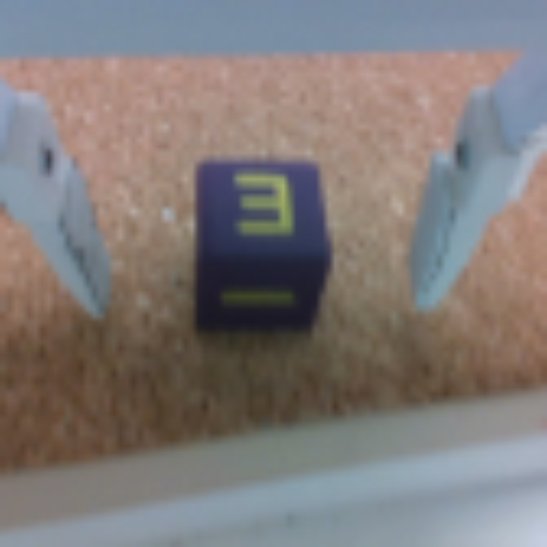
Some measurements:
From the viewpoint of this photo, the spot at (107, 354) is 19 centimetres away.
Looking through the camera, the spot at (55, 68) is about 26 centimetres away.
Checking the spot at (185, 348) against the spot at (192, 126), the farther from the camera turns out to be the spot at (192, 126).
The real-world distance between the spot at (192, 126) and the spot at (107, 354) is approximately 10 centimetres.
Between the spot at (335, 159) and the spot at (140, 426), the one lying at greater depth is the spot at (335, 159).
